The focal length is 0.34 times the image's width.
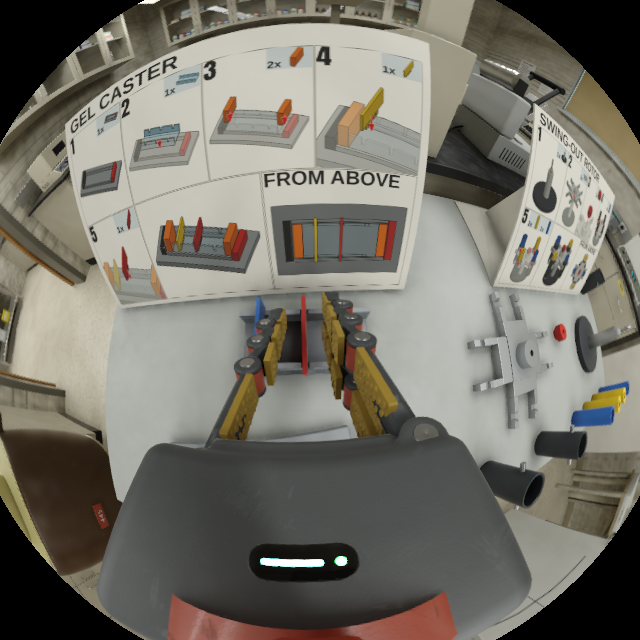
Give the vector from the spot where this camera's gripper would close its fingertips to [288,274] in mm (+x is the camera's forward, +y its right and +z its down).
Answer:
(71, -23, -56)

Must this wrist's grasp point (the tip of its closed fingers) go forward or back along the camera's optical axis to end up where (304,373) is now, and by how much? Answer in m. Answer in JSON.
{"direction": "forward", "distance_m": 0.022}

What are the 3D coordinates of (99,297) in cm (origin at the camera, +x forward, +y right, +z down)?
(117.1, -184.3, -18.8)

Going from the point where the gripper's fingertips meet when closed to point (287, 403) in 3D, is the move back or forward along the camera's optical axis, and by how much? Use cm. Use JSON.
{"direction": "forward", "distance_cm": 5.4}

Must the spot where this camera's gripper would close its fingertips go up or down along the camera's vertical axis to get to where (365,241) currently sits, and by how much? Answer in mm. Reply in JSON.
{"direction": "up", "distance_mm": 89}

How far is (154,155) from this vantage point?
12.9 cm

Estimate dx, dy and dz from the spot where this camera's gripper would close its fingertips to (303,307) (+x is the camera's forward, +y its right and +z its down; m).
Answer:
(0.041, -0.004, -0.018)

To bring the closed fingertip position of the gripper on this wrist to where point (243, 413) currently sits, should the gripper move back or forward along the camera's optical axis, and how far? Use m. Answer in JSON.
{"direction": "back", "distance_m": 0.086}

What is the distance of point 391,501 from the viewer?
32 millimetres

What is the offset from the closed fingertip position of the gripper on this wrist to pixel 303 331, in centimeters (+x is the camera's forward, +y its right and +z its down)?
(3.4, -0.3, 0.5)

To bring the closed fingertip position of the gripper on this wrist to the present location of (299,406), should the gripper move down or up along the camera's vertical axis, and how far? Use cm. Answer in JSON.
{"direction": "down", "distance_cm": 8.6}

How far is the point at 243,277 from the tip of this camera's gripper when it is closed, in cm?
11.5

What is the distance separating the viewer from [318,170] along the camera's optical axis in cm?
16.8

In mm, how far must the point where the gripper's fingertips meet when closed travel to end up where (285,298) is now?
101

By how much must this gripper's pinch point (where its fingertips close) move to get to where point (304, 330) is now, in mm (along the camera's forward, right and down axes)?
(34, -2, 4)

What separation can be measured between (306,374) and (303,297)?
0.07 m

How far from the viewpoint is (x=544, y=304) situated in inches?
10.84

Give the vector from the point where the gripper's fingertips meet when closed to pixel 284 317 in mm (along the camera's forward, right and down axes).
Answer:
(2, -16, -8)
